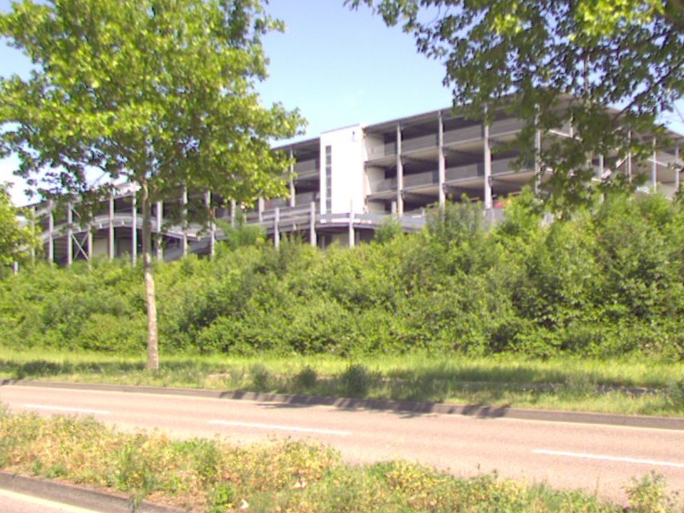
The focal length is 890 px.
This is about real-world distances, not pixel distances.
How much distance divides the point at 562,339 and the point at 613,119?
13578mm

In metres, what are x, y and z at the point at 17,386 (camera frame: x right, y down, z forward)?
(-8.86, 3.49, 24.51)

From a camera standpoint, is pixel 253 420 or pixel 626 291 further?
pixel 626 291

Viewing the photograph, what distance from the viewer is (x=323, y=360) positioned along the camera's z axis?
33.4m

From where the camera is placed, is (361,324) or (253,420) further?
(361,324)

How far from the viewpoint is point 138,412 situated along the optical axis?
16624 mm

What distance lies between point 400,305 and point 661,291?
11.1 m

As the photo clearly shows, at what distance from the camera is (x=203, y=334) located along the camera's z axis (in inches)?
1573

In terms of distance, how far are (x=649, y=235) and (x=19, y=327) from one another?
43032mm

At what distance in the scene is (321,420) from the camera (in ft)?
47.1

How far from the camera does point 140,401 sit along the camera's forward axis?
19.1 metres

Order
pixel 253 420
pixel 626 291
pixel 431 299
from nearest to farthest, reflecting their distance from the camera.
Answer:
1. pixel 253 420
2. pixel 626 291
3. pixel 431 299

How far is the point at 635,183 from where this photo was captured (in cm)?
1615

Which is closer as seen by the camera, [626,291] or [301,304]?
[626,291]

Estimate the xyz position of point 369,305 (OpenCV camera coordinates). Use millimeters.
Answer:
(1123, 1988, 36185)

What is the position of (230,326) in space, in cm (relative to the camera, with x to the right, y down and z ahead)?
(-492, 304, 3962)

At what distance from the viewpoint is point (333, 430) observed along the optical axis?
1276 centimetres

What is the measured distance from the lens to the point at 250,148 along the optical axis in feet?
76.3

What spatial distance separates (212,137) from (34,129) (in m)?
4.88

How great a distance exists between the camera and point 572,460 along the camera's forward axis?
934 centimetres

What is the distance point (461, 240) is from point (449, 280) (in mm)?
2951

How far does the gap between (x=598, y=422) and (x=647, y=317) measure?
15.7 metres

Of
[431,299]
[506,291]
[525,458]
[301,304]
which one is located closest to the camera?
[525,458]
